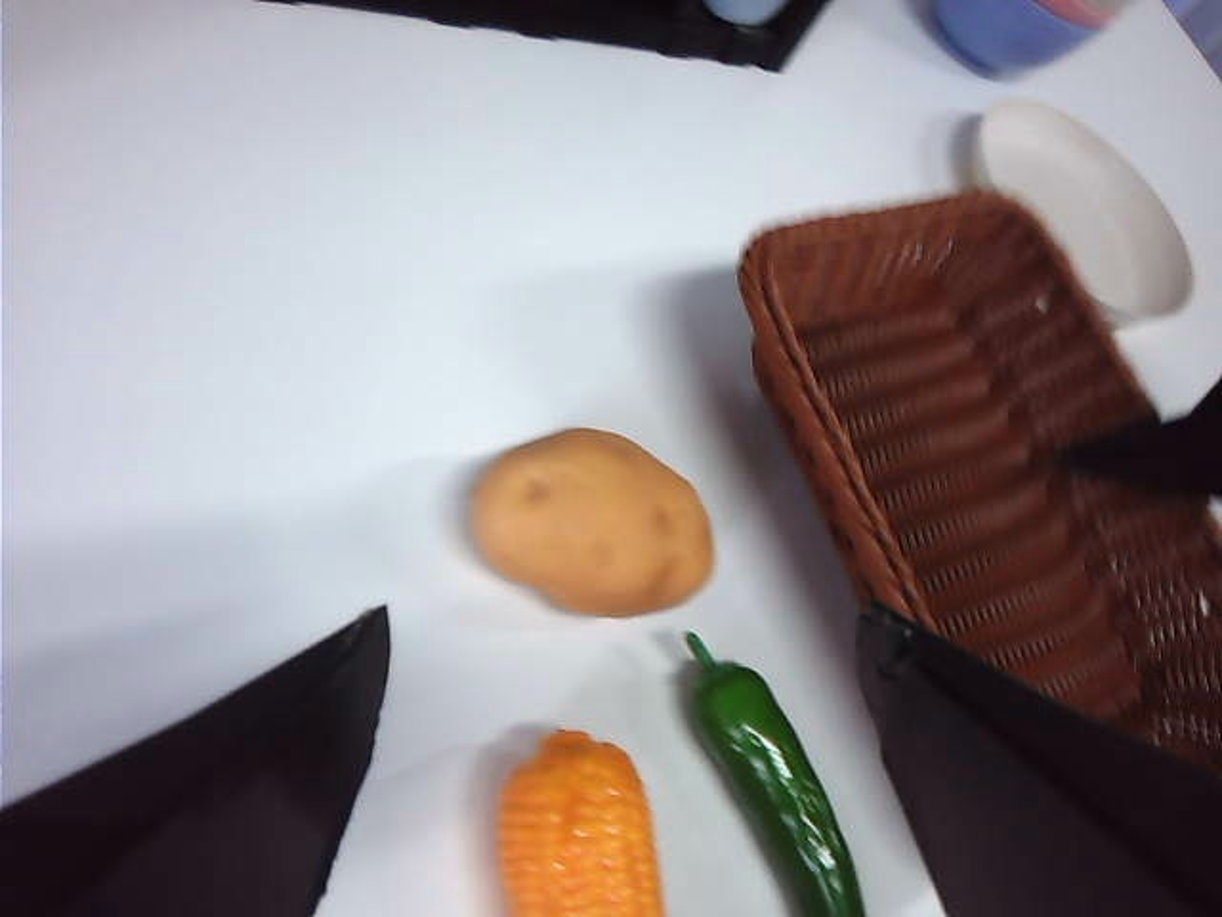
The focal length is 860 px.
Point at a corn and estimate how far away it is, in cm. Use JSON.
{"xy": [577, 841], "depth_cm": 25.0}
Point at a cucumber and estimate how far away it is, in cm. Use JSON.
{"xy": [774, 774], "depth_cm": 30.9}
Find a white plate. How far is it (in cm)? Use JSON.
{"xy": [1079, 201], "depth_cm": 65.0}
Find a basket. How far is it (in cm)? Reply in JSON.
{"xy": [955, 423], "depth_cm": 43.8}
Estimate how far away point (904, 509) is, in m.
0.41
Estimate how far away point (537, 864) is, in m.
0.25
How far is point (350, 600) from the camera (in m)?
0.31
